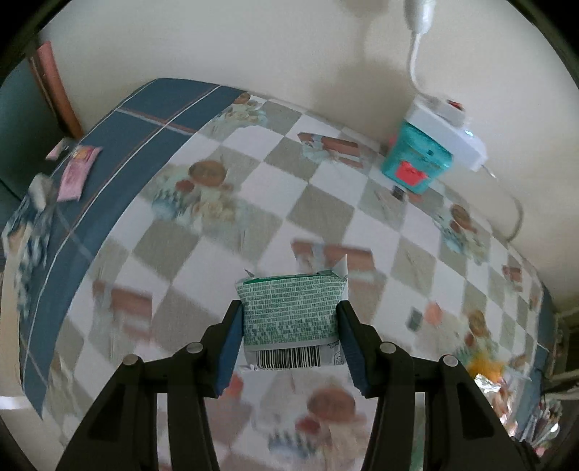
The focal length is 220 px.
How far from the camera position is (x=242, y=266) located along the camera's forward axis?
0.720ft

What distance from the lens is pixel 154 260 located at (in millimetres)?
208

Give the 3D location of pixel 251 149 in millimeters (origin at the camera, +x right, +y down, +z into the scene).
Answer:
(-50, -135, 276)

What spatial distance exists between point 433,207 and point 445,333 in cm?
18.6

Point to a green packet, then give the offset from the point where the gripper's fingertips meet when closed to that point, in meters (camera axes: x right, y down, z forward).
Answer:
[291,310], offset (0.002, -0.003, -0.018)

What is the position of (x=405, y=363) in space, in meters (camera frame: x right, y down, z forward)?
(0.043, 0.042, 0.065)

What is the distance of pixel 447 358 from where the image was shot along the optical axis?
0.064 m

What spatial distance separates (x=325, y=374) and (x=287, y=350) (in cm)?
11.4

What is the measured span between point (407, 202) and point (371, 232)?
0.088 metres

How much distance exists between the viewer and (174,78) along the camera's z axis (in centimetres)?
34.3

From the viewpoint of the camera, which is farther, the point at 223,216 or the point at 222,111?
the point at 222,111

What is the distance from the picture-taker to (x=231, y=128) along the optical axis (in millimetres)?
287

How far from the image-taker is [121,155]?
0.252 metres

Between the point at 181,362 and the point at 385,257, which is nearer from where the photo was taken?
the point at 181,362

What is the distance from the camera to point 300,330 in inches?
4.31

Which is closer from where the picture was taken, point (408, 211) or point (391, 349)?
point (391, 349)

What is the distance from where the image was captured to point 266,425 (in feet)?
0.541

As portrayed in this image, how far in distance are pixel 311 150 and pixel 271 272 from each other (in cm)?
18.3
